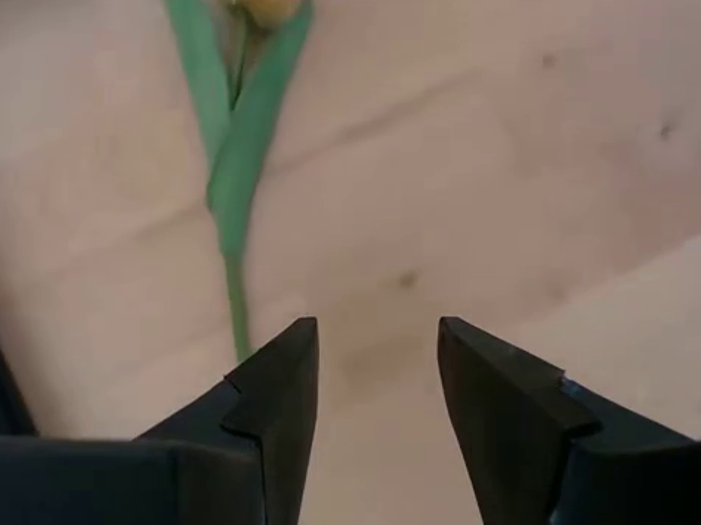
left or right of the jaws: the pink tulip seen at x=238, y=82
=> Left!
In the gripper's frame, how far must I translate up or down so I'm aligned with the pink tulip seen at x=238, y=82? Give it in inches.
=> It's 2.3 in up in the gripper's frame.
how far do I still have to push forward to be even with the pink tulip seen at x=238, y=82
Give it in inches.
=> Estimated 3.8 in.
